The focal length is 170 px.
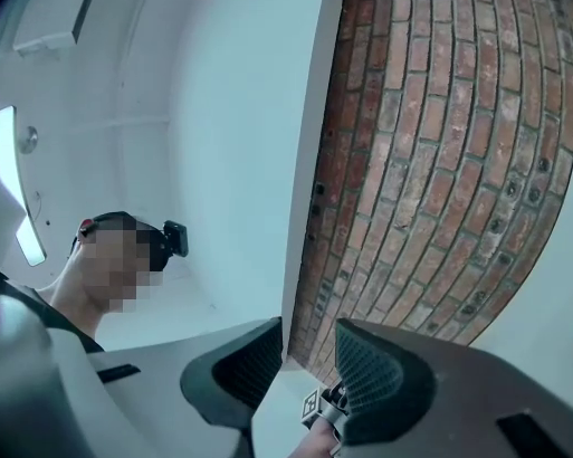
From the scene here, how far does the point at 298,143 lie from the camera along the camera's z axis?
0.402 m

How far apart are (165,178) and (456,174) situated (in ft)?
6.590

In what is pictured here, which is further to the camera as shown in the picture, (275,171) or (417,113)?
(275,171)

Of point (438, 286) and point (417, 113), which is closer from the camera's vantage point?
point (417, 113)

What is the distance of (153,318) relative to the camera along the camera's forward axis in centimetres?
134.1

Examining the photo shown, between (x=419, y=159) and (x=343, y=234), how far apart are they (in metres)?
0.313

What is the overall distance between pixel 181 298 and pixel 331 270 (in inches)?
67.25

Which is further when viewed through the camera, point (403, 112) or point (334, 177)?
point (334, 177)

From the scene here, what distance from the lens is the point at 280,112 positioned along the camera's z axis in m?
0.409

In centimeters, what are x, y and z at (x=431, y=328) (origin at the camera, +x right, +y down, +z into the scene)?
(44.7, 31.4, 36.7)

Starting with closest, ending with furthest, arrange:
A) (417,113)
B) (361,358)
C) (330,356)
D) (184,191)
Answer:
(361,358) < (417,113) < (330,356) < (184,191)

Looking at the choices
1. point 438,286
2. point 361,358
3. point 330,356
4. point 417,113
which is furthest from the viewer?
point 330,356

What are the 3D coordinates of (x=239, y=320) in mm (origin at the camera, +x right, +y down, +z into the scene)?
(-349, 655, 1122)

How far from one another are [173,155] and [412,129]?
166.1cm

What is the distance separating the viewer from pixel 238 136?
1.856ft

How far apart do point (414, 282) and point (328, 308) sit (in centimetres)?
38.7

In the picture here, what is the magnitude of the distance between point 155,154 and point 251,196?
142.4 centimetres

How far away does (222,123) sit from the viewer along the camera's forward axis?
621mm

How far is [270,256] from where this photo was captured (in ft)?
1.992

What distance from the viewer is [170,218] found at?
1638 millimetres

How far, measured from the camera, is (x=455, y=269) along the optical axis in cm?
30.6

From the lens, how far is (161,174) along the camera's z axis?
1419mm

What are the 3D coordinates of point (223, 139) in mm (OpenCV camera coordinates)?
(-262, -370, 639)
